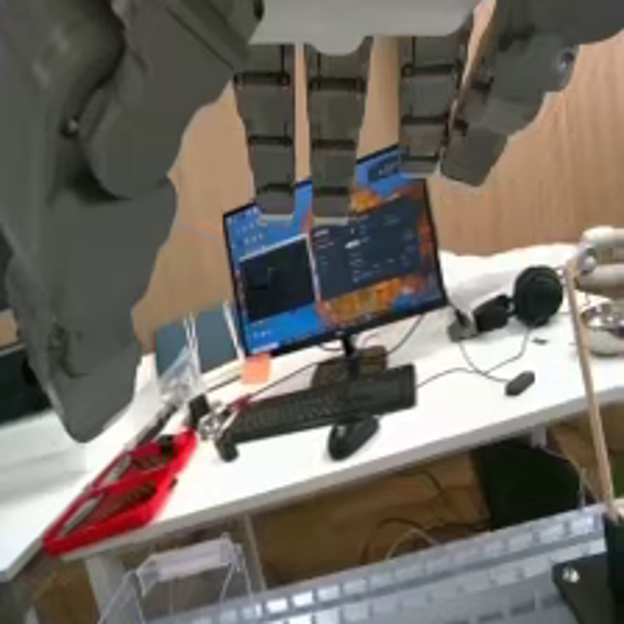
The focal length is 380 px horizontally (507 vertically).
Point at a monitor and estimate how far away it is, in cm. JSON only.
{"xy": [296, 285], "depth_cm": 101.4}
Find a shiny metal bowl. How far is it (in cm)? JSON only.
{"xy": [603, 321], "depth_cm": 68.0}
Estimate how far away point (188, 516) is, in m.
0.662
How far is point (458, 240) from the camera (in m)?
2.422
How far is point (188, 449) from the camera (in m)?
0.850
